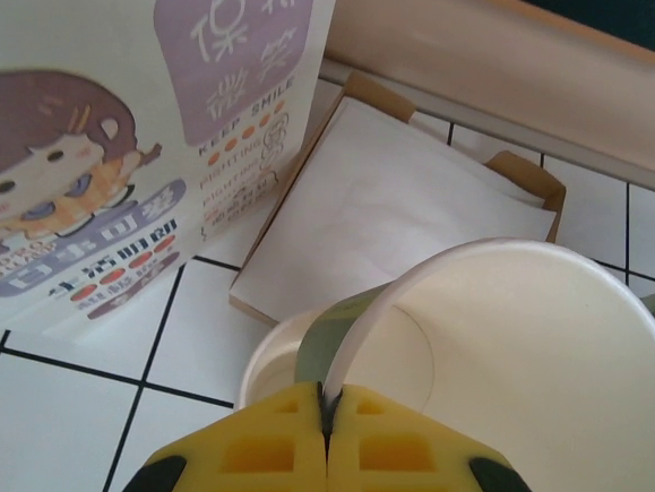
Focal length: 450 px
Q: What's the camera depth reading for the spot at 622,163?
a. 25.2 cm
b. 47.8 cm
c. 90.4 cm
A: b.
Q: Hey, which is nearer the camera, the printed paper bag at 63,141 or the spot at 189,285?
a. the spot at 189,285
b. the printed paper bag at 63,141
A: b.
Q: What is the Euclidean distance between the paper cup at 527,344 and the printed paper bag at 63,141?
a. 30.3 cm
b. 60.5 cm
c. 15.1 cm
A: c.
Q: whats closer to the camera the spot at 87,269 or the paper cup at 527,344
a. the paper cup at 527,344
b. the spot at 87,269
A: a.
